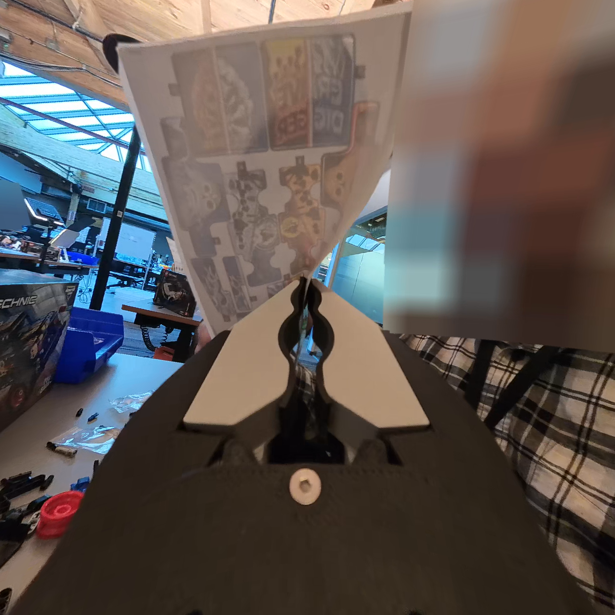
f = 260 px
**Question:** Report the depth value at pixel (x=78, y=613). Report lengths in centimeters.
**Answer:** About 3.6 cm from the camera.

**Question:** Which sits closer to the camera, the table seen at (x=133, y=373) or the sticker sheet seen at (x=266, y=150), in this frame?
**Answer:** It looks like the sticker sheet is nearer.

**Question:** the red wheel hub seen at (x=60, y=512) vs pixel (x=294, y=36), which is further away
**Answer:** The farther one is the red wheel hub seen at (x=60, y=512).

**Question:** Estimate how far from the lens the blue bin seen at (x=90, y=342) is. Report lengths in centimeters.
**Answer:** Estimated at 46.6 cm.

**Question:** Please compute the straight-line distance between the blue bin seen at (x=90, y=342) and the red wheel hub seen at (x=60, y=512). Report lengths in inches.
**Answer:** About 12.2 in, straight-line.

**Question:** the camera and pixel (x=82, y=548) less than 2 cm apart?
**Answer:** Nope.

